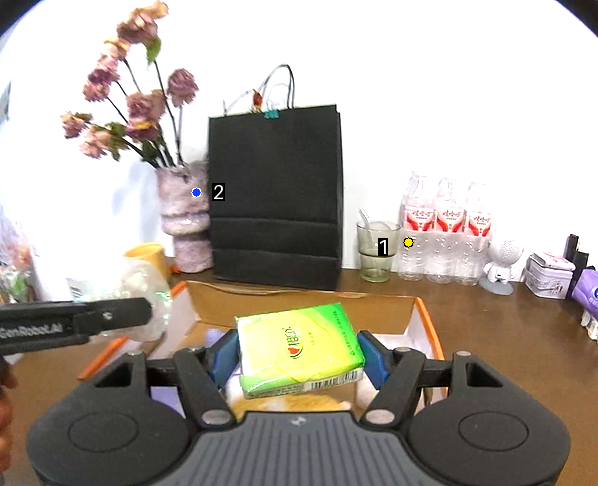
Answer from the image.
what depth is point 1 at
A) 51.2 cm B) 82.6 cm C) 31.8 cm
A
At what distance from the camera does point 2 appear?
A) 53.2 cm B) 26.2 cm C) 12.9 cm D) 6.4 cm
A
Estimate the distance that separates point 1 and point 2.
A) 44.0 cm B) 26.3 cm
A
